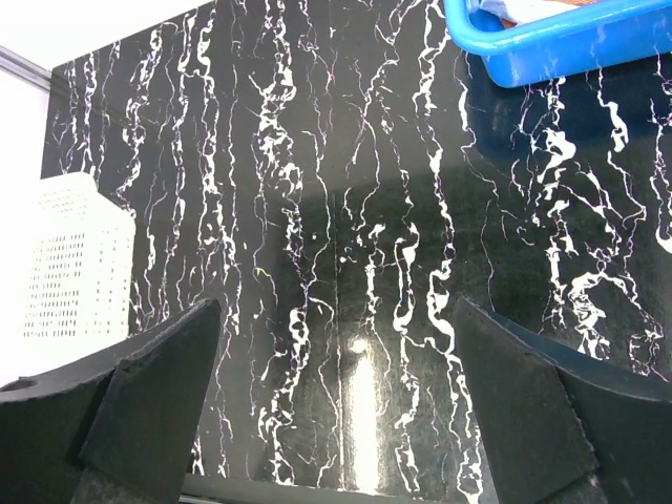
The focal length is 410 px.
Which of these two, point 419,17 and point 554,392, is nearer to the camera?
point 554,392

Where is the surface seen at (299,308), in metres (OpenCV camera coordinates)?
(-0.049, 0.063, 0.502)

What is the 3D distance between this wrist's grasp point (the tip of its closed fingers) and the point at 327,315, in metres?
0.341

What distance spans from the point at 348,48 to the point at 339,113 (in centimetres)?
9.1

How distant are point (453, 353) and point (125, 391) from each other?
0.384 meters

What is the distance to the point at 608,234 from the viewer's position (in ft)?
1.271

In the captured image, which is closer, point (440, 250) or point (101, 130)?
point (440, 250)

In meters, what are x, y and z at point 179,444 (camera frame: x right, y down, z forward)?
(-0.044, 0.052, 0.112)

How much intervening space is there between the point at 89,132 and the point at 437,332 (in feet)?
2.237

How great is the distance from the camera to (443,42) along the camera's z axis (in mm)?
485

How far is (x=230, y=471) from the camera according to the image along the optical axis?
50.3 cm

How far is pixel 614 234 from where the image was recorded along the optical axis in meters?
0.386

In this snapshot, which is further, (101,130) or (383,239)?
(101,130)

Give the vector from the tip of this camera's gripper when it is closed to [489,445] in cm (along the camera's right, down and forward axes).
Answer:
(4.5, 3.5, -3.2)

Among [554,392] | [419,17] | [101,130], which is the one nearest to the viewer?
[554,392]

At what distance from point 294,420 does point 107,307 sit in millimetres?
350

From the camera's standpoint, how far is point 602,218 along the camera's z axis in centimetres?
39.2

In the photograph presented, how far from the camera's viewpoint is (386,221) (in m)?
0.477

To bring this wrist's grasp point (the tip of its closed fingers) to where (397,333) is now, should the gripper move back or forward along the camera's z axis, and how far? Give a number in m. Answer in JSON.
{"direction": "forward", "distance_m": 0.302}

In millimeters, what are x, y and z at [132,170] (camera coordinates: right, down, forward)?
(-334, -138, 658)

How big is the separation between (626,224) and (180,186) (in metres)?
0.562

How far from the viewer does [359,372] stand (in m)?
0.460

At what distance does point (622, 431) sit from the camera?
6.2 centimetres

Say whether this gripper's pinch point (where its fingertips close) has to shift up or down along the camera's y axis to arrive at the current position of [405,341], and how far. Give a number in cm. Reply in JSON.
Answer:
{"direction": "down", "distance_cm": 7.3}

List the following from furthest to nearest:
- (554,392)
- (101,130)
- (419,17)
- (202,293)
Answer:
(101,130) > (202,293) > (419,17) > (554,392)

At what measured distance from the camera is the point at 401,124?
0.489m

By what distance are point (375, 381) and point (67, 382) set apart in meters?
0.402
